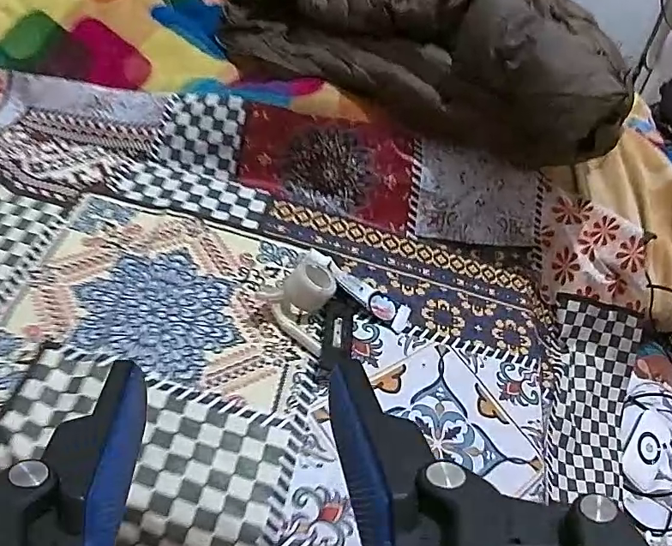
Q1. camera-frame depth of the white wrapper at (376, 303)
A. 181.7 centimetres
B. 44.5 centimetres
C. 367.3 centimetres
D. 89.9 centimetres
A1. B

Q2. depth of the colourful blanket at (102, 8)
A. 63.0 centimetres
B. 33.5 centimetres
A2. A

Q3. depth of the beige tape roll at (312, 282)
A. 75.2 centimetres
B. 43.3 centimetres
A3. B

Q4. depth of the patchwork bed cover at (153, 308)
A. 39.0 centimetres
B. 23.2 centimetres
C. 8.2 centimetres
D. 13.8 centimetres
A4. A

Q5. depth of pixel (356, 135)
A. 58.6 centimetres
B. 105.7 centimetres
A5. A

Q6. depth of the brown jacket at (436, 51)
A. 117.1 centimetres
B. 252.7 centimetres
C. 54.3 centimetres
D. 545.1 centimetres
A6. C

